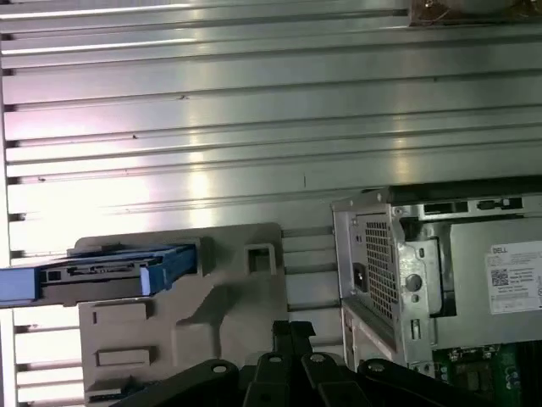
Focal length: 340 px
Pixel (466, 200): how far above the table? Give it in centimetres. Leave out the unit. 16.9
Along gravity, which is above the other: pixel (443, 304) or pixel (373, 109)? pixel (443, 304)
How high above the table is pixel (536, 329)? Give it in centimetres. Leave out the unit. 15.7
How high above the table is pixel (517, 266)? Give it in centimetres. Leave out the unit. 15.8
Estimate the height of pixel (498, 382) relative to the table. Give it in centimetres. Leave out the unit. 1.6
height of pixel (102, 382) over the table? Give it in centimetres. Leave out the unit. 1.6
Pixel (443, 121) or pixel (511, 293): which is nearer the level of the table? pixel (443, 121)
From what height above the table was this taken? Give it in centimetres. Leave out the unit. 36.4
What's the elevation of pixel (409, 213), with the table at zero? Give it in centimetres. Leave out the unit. 16.8
